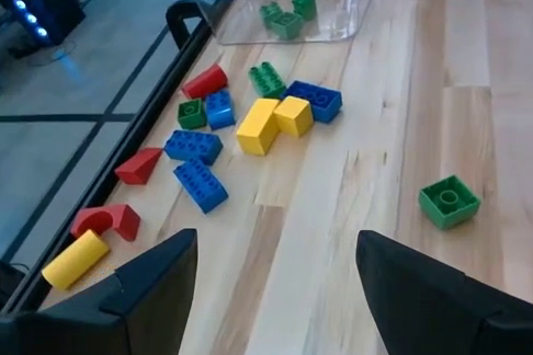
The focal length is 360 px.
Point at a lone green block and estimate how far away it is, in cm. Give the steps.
Pixel: (449, 199)
Edge pixels: (438, 181), (460, 224)
Size in pixels = sqrt((460 - 438)^2 + (224 - 181)^2) = 48 px
Physical size ≈ 3.8 cm
Distance = focal length * physical size / size in pixels = 360 * 3.8 / 48 = 28.5 cm
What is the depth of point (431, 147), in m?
0.340
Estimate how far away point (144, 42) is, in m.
2.652
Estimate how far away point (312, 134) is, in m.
0.396
